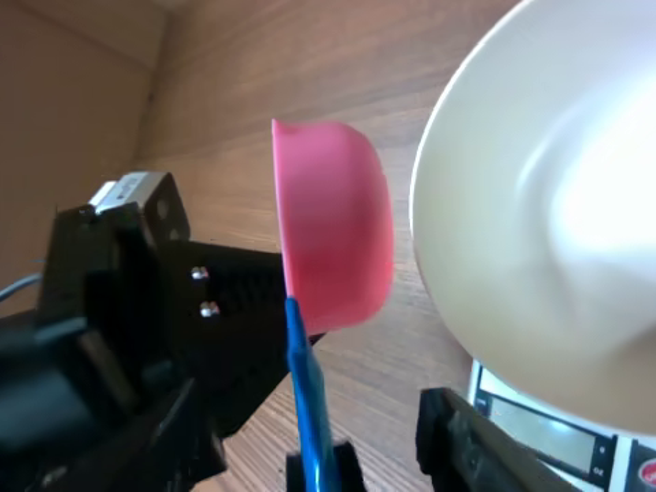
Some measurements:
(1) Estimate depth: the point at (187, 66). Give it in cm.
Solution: The point at (187, 66) sits about 68.4 centimeters away.
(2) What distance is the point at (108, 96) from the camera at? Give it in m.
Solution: The depth is 0.726 meters.
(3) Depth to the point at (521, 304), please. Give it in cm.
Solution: About 20.8 centimeters.
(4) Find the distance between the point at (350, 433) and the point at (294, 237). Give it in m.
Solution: The distance is about 0.259 meters.
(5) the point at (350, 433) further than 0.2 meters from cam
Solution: Yes.
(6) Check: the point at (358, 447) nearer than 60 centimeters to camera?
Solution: Yes.
